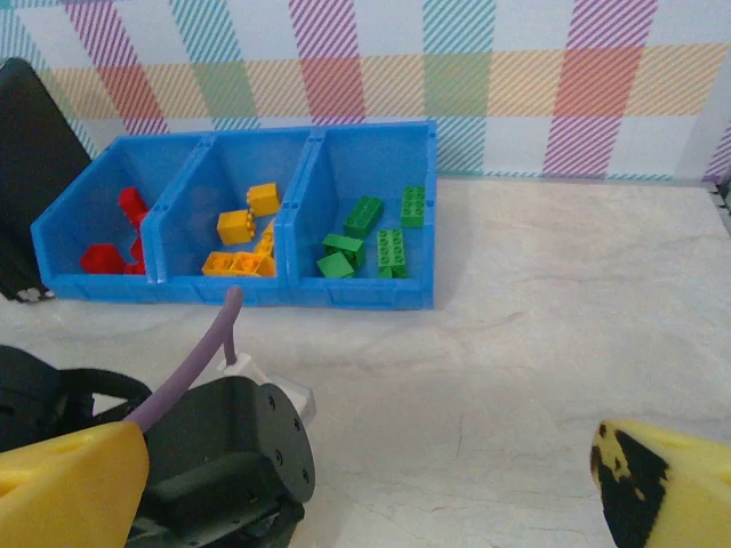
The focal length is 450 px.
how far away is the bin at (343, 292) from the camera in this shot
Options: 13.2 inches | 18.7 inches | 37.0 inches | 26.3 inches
18.7 inches
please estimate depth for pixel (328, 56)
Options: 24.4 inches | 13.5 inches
24.4 inches
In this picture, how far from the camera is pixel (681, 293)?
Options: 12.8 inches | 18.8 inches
18.8 inches
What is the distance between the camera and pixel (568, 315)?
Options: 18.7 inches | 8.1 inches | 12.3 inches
18.7 inches
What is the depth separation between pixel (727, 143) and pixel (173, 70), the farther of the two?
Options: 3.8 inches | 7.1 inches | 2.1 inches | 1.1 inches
3.8 inches
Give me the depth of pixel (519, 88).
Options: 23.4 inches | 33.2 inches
23.4 inches
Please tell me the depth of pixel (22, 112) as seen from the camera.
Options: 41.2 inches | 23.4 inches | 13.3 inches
23.4 inches
